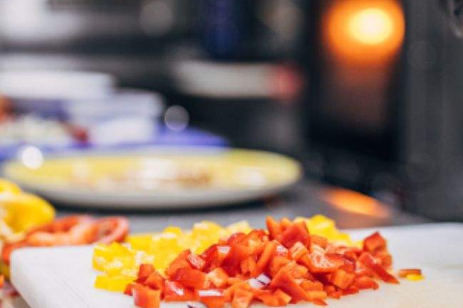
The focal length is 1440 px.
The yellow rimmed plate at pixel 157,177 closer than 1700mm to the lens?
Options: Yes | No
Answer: Yes
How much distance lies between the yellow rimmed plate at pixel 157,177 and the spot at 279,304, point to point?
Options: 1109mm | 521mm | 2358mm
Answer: 521mm
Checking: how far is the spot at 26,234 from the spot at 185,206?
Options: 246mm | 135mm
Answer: 246mm
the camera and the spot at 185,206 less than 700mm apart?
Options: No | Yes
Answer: No
